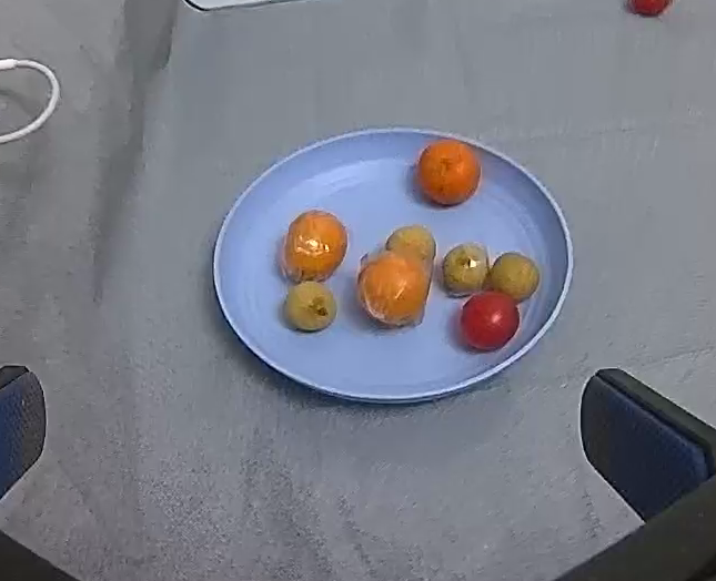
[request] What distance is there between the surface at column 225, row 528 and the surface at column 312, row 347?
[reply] 10.9 cm
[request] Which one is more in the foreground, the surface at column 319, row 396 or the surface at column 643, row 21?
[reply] the surface at column 319, row 396
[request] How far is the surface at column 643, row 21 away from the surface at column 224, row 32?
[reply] 33.9 cm
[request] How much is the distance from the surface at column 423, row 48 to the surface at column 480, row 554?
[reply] 39.0 cm
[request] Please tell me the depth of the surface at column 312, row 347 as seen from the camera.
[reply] 43.8 cm
